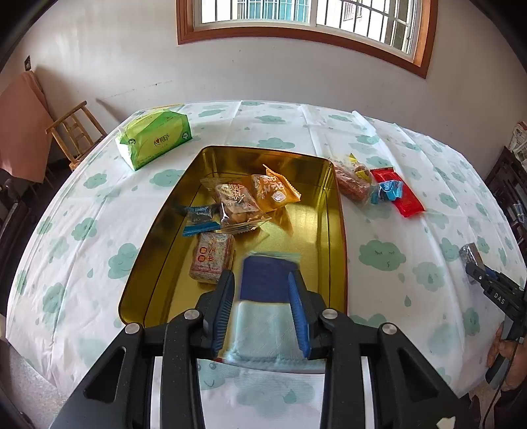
* **the sesame bar near <212, 257> est. width:** 4 centimeters.
* **estimated depth of the orange packet near <277, 193>:** 24 centimeters.
* **camera-to-cloud-print tablecloth near <379, 254> distance:** 22 centimeters.
* **closer one (the sesame bar near <212, 257>, the small blue sachet near <199, 219>):** The sesame bar.
